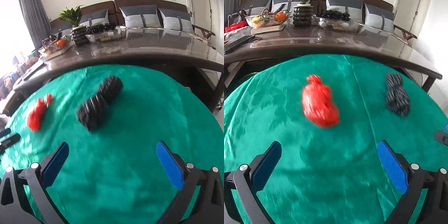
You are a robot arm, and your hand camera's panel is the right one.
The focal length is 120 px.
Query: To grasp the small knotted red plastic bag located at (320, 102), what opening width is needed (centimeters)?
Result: The physical width of the small knotted red plastic bag located at (320, 102) comes out to 4.8 cm.
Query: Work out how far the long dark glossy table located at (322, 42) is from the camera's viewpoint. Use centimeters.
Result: Seen from the camera, the long dark glossy table located at (322, 42) lies at a depth of 34.2 cm.
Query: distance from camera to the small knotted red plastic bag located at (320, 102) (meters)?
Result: The depth of the small knotted red plastic bag located at (320, 102) is 0.168 m.
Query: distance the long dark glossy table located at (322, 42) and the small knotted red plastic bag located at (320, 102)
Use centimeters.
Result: The Euclidean distance from the long dark glossy table located at (322, 42) to the small knotted red plastic bag located at (320, 102) measures 27.2 cm.
